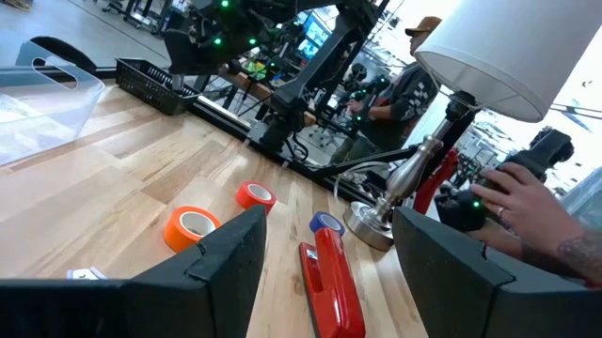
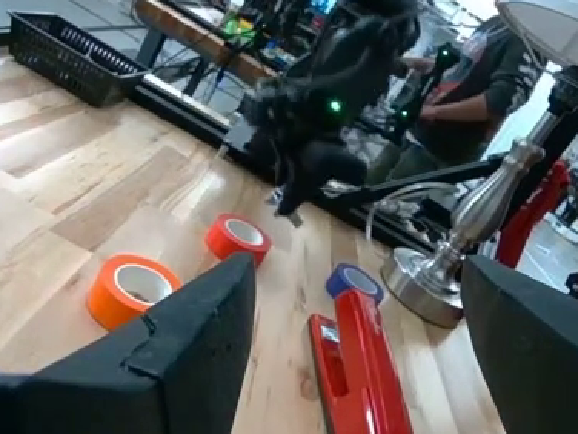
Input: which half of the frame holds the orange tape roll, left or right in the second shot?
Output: Left.
